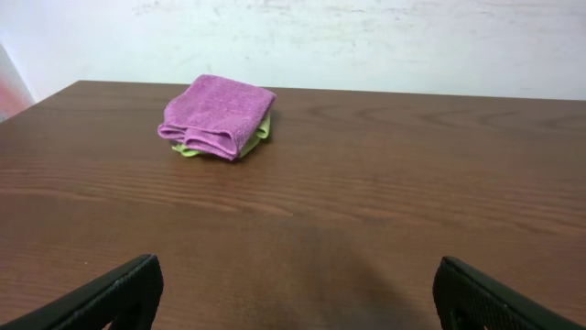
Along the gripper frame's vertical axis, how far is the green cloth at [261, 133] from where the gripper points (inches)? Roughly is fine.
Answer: 3 in down.
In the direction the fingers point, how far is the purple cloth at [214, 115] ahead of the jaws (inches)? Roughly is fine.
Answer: Approx. 12 in.
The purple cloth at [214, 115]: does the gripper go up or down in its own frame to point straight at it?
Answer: Down.
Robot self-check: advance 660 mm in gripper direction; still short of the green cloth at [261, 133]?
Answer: No.
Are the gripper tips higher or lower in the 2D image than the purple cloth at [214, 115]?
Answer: Lower.
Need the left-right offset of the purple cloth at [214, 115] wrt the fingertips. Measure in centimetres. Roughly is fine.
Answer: 11 cm left.
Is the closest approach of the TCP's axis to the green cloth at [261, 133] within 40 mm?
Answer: No.
